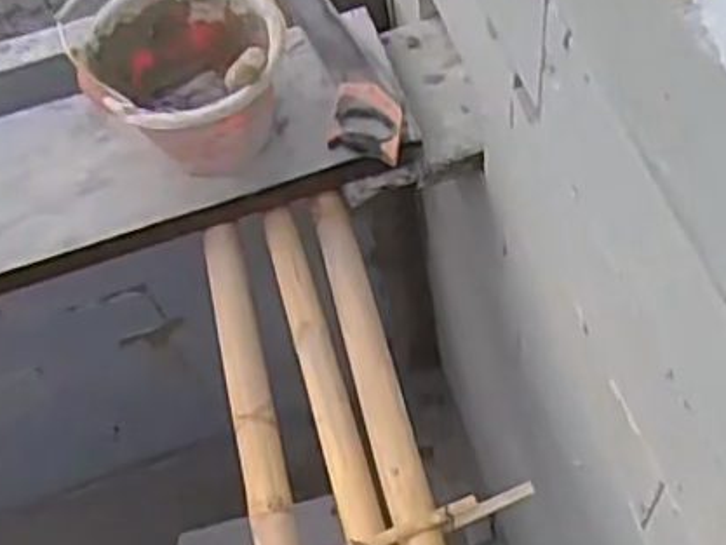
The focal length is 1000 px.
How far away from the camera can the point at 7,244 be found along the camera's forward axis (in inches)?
62.56

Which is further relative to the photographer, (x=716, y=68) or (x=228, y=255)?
(x=228, y=255)

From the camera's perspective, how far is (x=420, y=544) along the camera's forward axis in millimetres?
1309

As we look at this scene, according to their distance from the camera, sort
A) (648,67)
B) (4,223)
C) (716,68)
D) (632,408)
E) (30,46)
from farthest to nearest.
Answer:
(30,46) > (4,223) > (632,408) > (648,67) > (716,68)

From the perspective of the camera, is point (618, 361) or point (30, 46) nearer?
point (618, 361)

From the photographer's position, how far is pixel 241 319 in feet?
5.000

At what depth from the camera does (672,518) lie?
117.0cm

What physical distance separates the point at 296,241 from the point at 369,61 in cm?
32.2

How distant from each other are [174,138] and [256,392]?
416mm

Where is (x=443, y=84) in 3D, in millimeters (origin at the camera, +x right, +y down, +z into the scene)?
(136, -319, 1687)

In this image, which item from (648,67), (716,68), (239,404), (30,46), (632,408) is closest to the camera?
(716,68)

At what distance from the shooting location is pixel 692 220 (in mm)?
836

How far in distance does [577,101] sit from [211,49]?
0.772 m

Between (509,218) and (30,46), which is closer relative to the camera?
(509,218)

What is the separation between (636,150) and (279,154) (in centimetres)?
76.9

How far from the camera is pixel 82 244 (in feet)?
5.086

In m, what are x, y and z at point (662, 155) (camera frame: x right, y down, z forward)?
(0.258, -0.101, 0.850)

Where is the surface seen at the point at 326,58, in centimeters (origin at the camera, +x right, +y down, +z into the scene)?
(-6.1, -36.0, 167.8)

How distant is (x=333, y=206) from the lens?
1639 mm

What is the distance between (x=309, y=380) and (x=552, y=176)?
483mm

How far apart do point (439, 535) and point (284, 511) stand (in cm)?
21.0

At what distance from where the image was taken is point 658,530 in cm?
126.2

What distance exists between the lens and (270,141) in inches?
62.31
